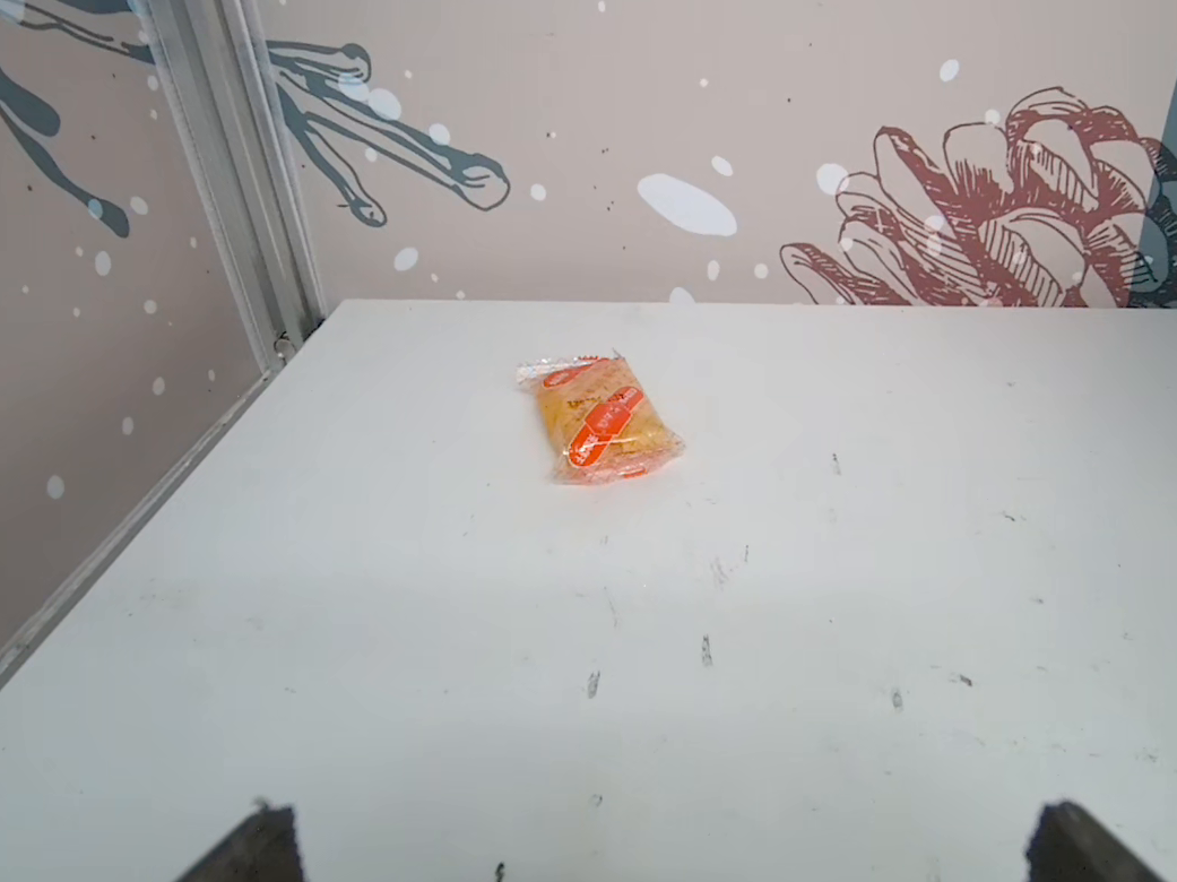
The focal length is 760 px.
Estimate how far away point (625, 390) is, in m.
0.36
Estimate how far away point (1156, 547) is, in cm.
29.5
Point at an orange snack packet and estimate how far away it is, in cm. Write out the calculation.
Position in the image: (598, 425)
Edges: (548, 433), (645, 395)
Apparent span = √((645 − 548)² + (433 − 395)²) = 104 px
Real span ≈ 4.8 cm
Depth = focal length × real span ÷ apparent span = 760 × 4.8 ÷ 104 = 35.1 cm
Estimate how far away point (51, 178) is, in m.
0.35
